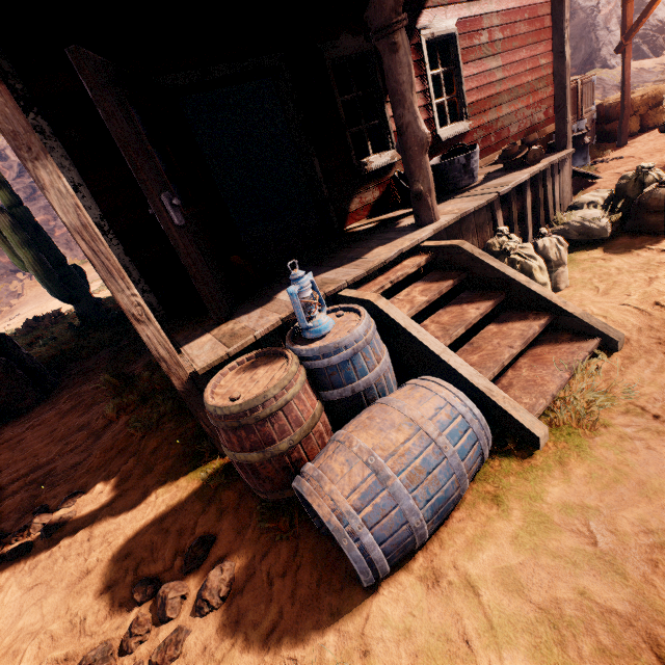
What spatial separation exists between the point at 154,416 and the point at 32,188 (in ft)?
104

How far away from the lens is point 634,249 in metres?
3.86

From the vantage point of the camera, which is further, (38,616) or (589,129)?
(589,129)

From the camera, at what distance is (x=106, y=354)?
22.6 feet

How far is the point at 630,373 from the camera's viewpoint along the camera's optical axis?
2.33 metres

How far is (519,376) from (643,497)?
3.22ft

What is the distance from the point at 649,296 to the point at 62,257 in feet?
38.3

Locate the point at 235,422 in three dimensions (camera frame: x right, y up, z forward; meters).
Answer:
(-0.53, -0.49, 1.83)

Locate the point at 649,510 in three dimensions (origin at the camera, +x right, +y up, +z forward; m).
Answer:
(1.51, -0.85, 1.58)

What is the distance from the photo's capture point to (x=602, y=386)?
7.63 ft

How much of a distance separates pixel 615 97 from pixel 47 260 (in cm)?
1561

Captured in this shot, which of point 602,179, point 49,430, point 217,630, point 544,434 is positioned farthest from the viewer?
point 602,179

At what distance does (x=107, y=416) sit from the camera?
14.2ft

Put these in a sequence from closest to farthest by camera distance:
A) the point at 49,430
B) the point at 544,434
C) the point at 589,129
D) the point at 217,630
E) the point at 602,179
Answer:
the point at 217,630 < the point at 544,434 < the point at 49,430 < the point at 602,179 < the point at 589,129

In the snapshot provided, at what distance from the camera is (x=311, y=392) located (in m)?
2.08

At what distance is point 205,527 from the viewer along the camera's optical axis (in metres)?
2.28

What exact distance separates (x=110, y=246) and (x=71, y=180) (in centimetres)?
69

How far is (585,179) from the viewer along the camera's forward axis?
6.59 metres

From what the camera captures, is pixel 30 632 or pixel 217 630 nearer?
pixel 217 630

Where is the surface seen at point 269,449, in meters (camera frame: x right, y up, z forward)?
(-0.36, -0.67, 1.89)

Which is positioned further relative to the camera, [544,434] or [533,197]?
[533,197]

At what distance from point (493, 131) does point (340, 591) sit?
8140 mm

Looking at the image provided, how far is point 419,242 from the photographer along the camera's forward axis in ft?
11.5
